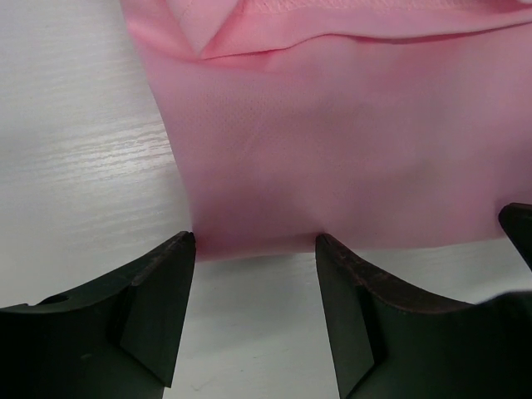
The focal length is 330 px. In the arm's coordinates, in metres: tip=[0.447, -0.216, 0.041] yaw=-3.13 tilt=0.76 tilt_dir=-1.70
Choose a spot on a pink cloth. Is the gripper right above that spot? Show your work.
Pink cloth: pixel (368, 122)
Spot straight below the gripper: (253, 233)
Gap right in the image: about 0.055 m
Gap up in the image: about 0.053 m
Image right, in the arm's axes = (cos(yaw), sin(yaw)) = (cos(-3.13), sin(-3.13)) = (-1.000, -0.012)
Image up, in the arm's axes = (-sin(yaw), cos(yaw)) = (0.012, -1.000)
Move = gap right * image right + gap up * image up = 0.055 * (-1.000, -0.012) + 0.053 * (0.012, -1.000) = (-0.054, -0.054) m
Target = tip + move = (0.447, -0.216) + (-0.054, -0.054) = (0.393, -0.270) m
Length of the move = sqrt((-0.054)^2 + (-0.054)^2) = 0.076 m
Lined up (within 0.02 m)? 0.076 >= 0.02, so no
